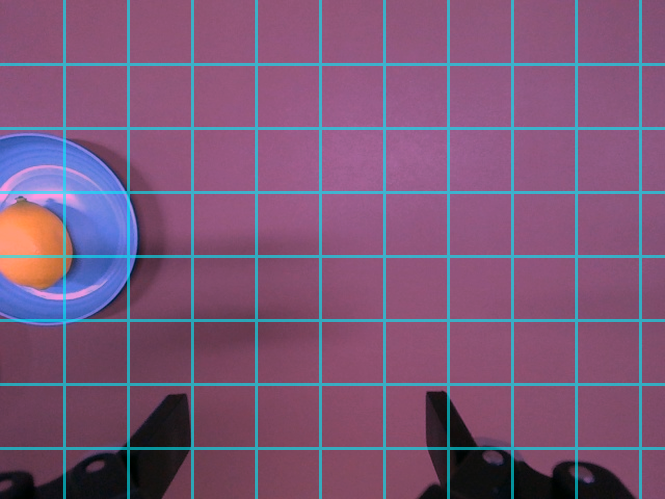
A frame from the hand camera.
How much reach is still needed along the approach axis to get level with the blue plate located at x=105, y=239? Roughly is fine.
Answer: 27 centimeters.
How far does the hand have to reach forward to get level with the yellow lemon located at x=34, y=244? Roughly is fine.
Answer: 22 centimeters.
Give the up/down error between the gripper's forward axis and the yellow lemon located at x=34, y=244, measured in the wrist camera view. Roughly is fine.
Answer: 4 centimeters up.
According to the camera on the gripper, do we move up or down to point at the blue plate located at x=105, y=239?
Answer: Up.
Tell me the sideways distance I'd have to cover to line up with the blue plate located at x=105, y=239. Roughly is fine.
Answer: 23 centimeters to the left.
